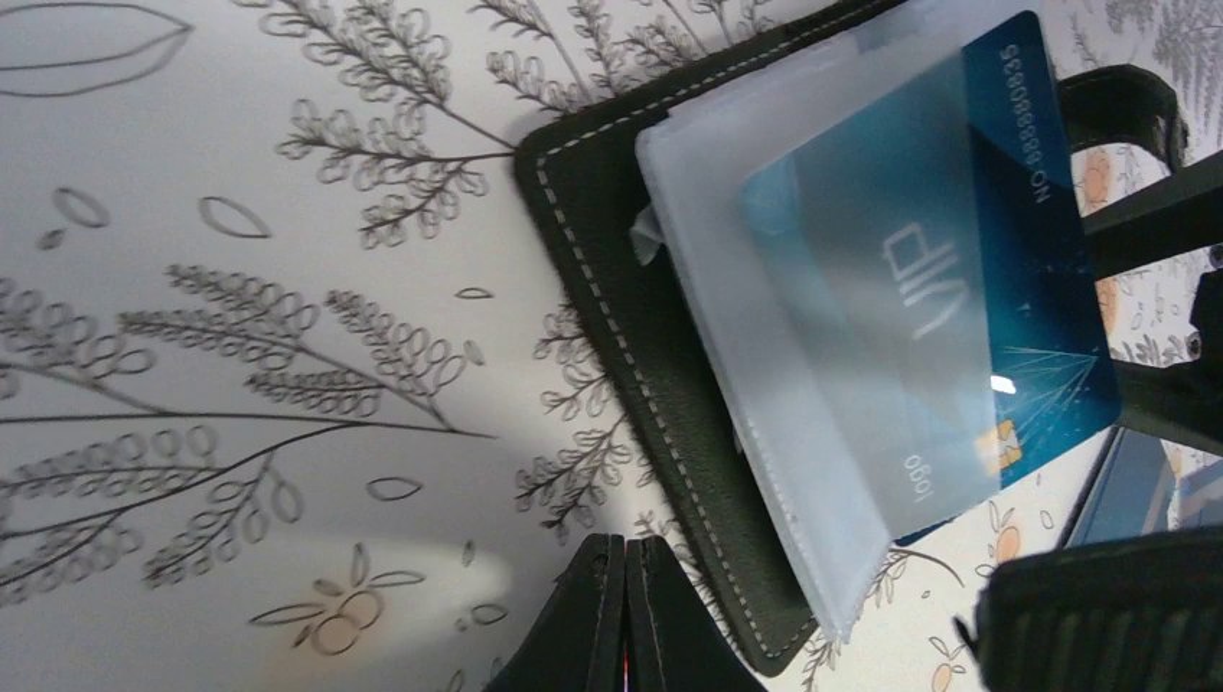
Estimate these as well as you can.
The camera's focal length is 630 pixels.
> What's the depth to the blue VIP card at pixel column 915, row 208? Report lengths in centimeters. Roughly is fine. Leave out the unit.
10
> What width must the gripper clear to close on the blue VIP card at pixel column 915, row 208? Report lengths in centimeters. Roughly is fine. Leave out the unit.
5
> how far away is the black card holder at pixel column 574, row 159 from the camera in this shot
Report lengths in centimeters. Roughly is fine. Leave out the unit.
9
